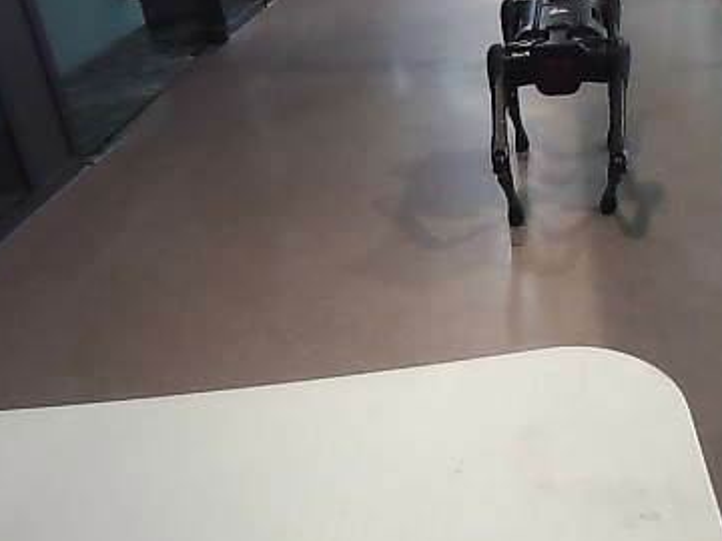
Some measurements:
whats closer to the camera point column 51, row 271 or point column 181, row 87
point column 51, row 271

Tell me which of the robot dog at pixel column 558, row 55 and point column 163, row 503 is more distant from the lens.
the robot dog at pixel column 558, row 55

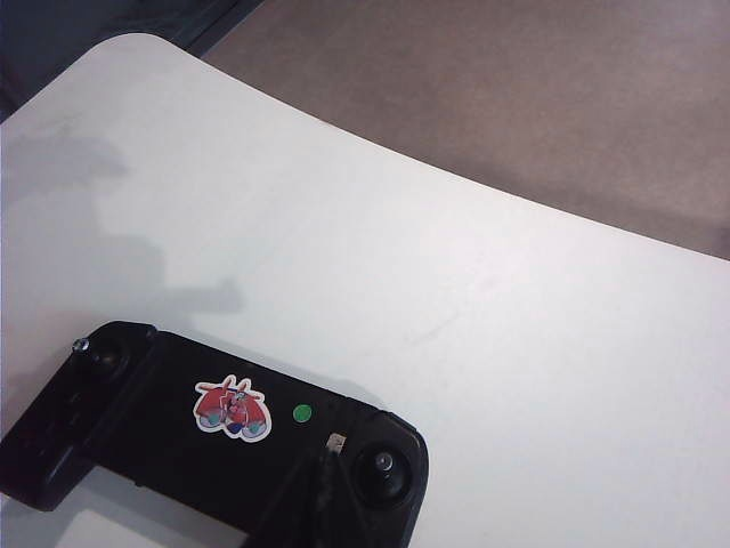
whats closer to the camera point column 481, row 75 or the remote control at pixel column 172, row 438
the remote control at pixel column 172, row 438

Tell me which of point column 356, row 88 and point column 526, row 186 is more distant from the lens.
point column 356, row 88

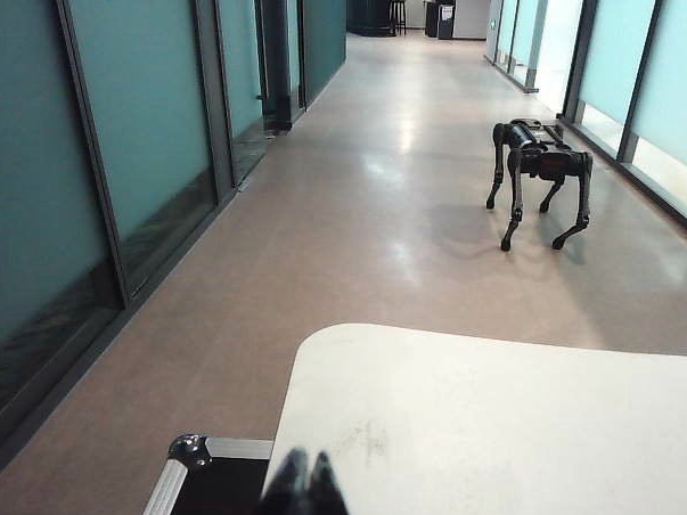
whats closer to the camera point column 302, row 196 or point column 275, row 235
point column 275, row 235

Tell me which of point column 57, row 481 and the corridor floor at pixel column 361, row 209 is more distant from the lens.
the corridor floor at pixel column 361, row 209

